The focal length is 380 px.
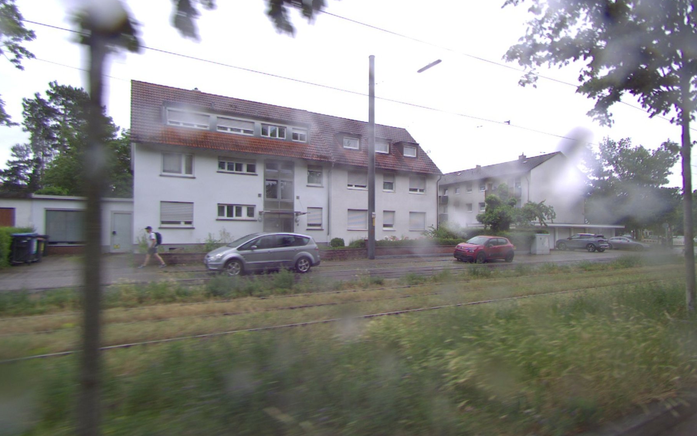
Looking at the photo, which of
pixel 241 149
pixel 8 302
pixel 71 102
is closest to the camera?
pixel 71 102

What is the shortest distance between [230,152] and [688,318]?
22578 millimetres

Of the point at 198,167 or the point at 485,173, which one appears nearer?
the point at 198,167

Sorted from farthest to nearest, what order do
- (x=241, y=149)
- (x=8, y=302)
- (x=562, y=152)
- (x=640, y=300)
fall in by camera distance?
(x=562, y=152)
(x=241, y=149)
(x=8, y=302)
(x=640, y=300)

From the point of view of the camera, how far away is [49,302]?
7986 mm

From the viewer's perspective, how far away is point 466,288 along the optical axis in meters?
10.2

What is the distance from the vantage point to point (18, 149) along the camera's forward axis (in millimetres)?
48276

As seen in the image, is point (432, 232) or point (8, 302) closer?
point (8, 302)

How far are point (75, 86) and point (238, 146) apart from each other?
22384 mm

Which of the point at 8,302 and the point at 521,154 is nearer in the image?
the point at 8,302

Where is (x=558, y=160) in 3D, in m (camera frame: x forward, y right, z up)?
(49.68, 27.56, 7.22)

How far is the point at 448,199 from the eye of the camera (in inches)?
2314

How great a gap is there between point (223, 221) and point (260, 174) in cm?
368

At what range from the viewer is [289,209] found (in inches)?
936

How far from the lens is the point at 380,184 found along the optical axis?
29063 mm

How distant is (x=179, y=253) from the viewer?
17.4 meters

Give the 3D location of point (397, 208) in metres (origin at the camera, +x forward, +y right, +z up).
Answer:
(29.69, 3.82, 0.74)

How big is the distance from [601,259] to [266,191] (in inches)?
880

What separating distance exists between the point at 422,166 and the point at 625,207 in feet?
96.6

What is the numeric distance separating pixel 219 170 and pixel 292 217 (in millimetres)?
5371

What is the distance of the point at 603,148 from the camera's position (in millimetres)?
47417

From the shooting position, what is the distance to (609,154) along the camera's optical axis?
47351 millimetres

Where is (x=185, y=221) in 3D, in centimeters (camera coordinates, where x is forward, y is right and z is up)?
(2563, -1094, -25)
